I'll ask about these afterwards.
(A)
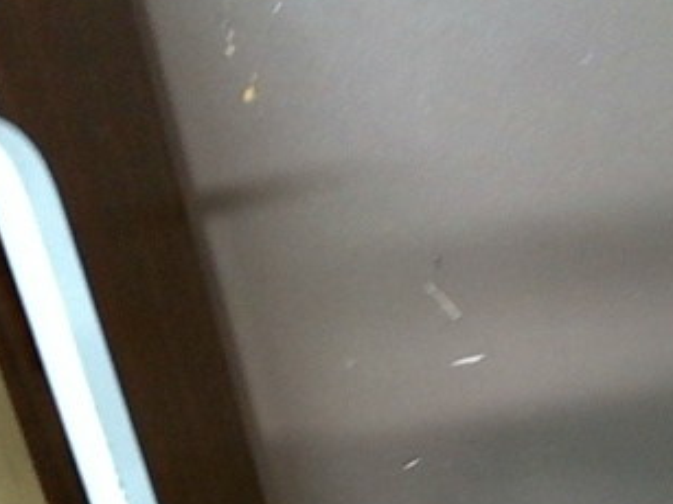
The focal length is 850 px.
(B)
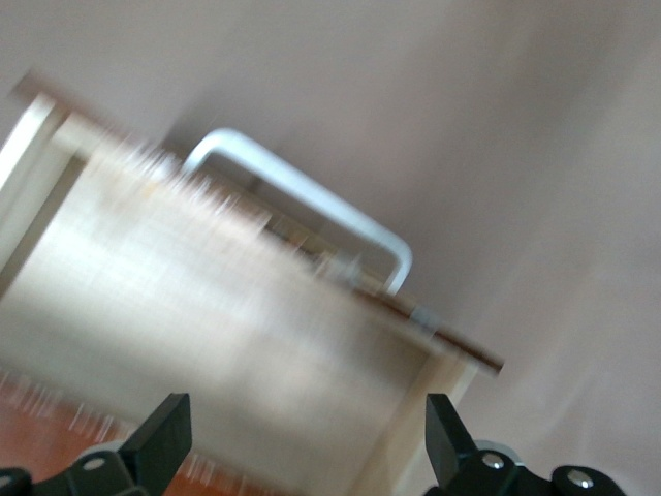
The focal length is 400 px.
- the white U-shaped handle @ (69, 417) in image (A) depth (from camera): 6 inches
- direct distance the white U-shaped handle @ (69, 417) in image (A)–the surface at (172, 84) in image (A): 7 inches
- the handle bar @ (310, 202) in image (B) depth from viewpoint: 16 inches
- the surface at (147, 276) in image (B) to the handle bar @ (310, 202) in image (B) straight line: 7 inches
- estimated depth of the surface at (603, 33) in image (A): 11 inches
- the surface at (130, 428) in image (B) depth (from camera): 12 inches
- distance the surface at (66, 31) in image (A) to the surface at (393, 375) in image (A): 6 inches
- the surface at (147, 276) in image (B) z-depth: 11 inches
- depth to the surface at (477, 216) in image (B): 18 inches
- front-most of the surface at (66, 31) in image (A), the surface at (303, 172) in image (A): the surface at (66, 31) in image (A)
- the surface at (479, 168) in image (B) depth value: 17 inches
